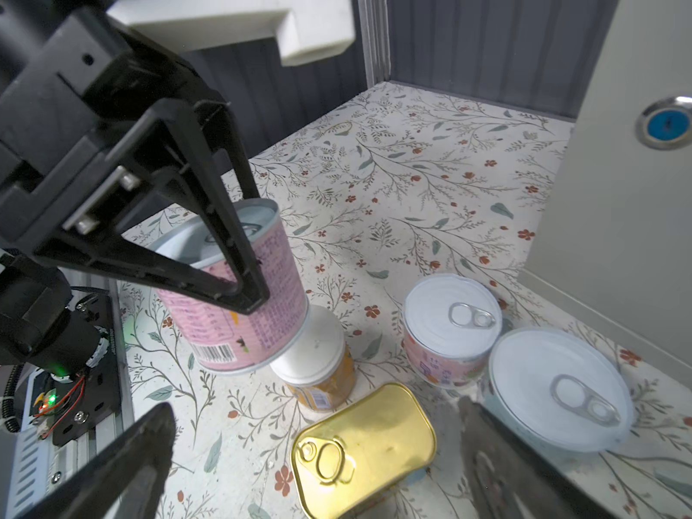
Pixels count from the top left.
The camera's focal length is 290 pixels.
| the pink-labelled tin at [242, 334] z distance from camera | 13.8cm |
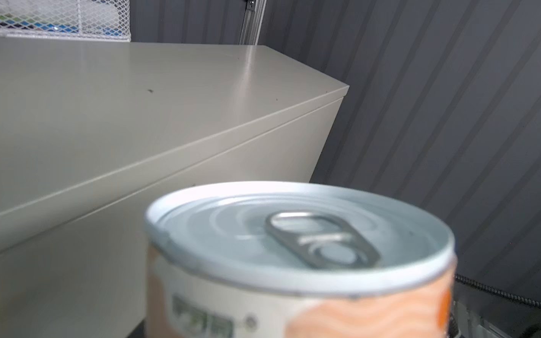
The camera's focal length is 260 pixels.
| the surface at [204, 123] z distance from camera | 21.8cm |
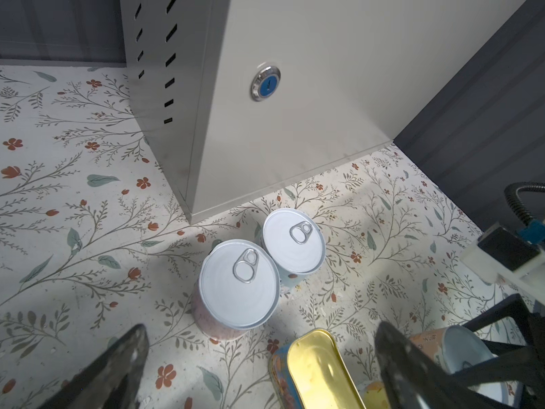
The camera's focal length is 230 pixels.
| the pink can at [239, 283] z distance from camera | 20.3cm |
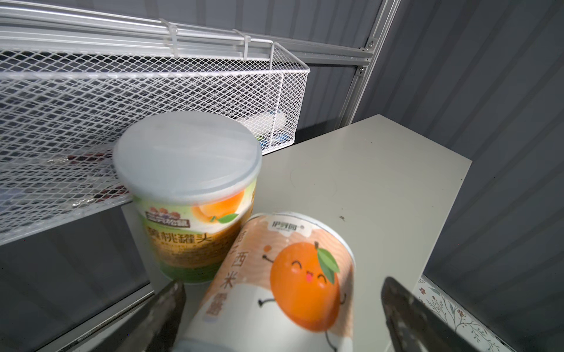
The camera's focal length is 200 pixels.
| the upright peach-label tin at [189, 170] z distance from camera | 9.5cm |
